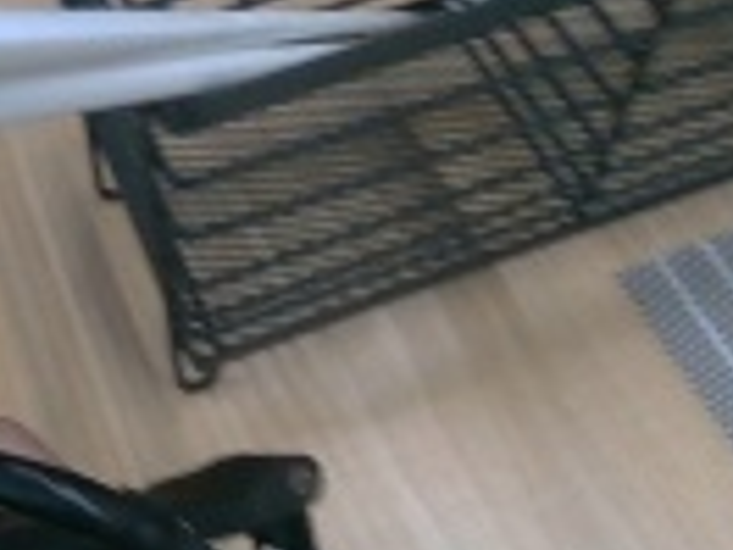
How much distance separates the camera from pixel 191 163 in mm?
332

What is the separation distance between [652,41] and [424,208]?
0.333 ft

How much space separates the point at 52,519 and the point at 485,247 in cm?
18.3

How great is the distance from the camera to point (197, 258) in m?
0.32

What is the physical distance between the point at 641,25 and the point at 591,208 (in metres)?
0.08

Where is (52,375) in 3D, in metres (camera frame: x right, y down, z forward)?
(-0.079, 0.025, 0.297)

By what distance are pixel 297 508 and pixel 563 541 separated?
8.5 centimetres

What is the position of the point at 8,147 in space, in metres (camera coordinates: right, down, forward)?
(-0.102, -0.037, 0.333)

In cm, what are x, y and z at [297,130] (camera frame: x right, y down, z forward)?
(-2.0, -4.0, 33.9)

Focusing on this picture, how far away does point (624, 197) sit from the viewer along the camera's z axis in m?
0.34

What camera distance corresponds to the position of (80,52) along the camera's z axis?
6.36 inches

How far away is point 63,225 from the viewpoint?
1.052 ft

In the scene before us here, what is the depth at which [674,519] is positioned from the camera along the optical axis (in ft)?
0.95

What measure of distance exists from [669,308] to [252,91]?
0.522 feet

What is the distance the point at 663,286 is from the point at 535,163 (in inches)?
1.80

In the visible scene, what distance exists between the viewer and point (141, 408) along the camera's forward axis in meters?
0.29

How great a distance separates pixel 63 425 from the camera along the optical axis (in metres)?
0.29

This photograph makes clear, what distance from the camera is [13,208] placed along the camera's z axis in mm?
322
